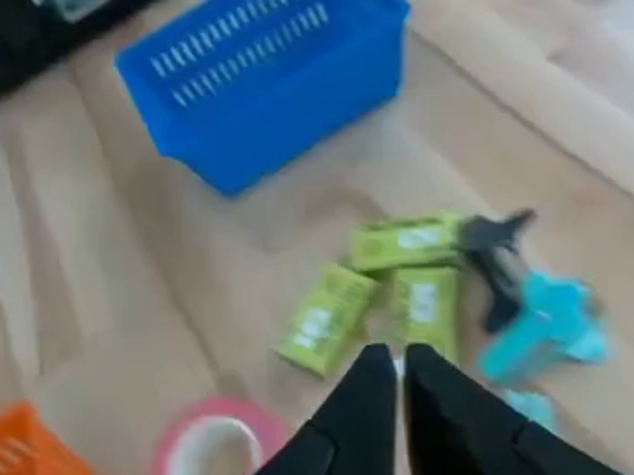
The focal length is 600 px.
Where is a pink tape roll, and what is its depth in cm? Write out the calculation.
Position in the image: (221, 418)
Opposite edges: (154, 474), (271, 414)
Size in pixels = √((271 - 154)² + (474 - 414)²) = 131 px
Physical size ≈ 6.3 cm
Distance from the camera = focal length × physical size / size in pixels = 600 × 6.3 / 131 = 28.9 cm
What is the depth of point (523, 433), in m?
0.073
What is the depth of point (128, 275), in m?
0.353
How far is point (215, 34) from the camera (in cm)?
38.8
